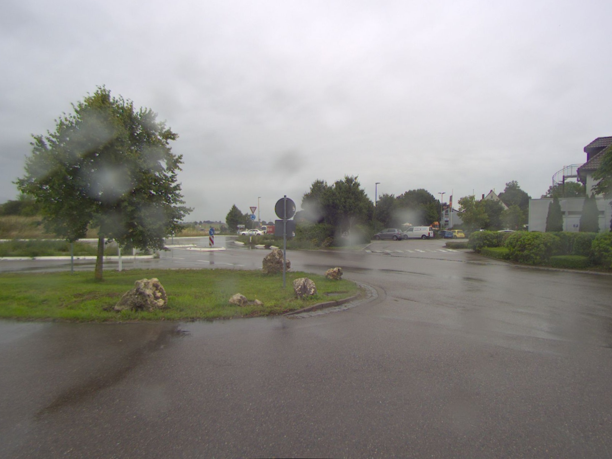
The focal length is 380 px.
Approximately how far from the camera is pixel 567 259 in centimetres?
1843

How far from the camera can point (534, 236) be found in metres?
20.0

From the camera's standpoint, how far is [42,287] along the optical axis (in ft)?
25.8

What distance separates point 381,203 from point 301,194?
73.4 feet

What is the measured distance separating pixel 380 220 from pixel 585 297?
51394 mm

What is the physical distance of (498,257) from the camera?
71.6 ft

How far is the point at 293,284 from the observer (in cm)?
830

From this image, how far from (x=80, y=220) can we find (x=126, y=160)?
248cm

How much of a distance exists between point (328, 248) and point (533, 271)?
14439 millimetres

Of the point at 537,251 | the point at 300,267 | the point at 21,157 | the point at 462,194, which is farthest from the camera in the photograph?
the point at 462,194

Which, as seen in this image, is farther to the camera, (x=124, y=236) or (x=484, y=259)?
(x=484, y=259)

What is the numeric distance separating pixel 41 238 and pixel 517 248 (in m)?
30.7

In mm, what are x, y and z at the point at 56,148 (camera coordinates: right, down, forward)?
(-6956, -2152, 10335)

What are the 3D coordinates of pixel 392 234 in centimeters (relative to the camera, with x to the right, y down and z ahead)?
(1176, 61, 5146)

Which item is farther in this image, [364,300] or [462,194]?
[462,194]

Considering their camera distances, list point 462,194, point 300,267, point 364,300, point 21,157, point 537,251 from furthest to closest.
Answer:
point 462,194 > point 537,251 > point 300,267 > point 21,157 > point 364,300

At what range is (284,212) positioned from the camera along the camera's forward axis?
1049cm

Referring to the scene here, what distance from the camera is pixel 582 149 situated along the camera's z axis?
3770cm

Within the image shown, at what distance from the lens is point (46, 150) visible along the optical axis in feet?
36.9

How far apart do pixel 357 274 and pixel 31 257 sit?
19.9 meters

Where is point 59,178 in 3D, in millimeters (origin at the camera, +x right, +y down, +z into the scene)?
(-6765, -1357, 10153)

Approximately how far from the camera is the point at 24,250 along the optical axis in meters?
22.4

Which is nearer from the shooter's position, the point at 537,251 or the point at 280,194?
the point at 280,194
